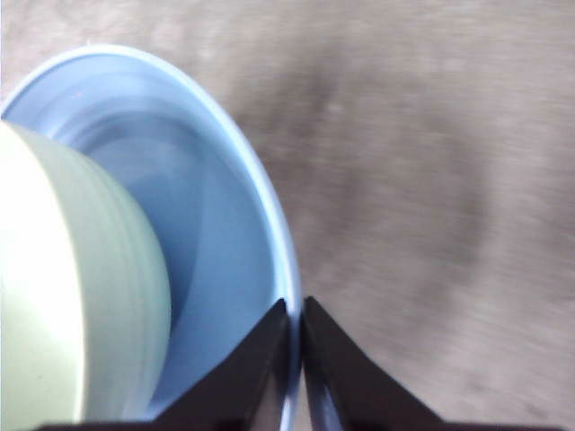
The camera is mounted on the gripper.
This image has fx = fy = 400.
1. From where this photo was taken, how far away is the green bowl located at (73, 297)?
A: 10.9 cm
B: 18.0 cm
A
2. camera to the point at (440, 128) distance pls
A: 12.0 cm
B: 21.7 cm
B
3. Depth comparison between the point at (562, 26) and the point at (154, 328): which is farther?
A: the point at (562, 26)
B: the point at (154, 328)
A
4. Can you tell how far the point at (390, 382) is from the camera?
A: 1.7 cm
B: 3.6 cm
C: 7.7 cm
C
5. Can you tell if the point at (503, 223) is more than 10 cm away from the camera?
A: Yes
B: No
A
